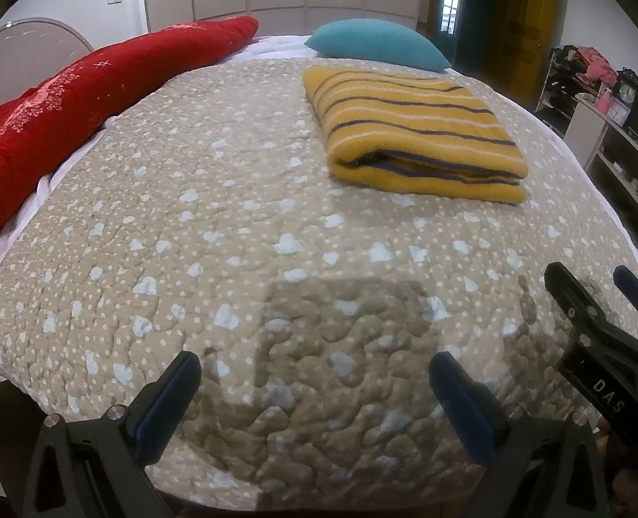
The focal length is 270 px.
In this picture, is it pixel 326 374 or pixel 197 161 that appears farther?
pixel 197 161

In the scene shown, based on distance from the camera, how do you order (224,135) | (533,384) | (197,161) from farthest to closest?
(224,135) > (197,161) > (533,384)

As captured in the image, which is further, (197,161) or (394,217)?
(197,161)

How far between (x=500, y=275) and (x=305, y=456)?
165 mm

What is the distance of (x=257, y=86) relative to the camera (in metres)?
0.41

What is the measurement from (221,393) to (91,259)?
148 millimetres

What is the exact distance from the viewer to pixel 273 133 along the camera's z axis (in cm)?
27.5

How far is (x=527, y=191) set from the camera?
9.07 inches

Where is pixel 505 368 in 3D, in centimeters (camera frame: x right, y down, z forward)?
(11.1, 6.3, 12.3)

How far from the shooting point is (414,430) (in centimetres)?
10.6

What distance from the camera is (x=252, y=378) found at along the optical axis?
117mm

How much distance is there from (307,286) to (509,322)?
5.17 inches

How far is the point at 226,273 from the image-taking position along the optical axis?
0.501 feet

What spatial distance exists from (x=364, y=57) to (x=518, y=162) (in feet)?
2.08

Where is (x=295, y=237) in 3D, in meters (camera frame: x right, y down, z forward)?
(-0.015, -0.014, 0.174)

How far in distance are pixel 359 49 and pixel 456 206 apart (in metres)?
0.69

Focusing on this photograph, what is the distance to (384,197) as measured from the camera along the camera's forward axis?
0.20 metres

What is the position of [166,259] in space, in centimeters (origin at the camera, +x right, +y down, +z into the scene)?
(-10.1, -0.1, 15.9)

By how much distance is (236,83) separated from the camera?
429 mm

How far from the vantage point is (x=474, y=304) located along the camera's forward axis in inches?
5.70

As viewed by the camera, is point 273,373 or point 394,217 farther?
point 394,217

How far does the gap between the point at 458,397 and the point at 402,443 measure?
4.5 cm

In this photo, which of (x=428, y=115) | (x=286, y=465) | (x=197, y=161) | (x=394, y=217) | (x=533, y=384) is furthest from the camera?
(x=197, y=161)
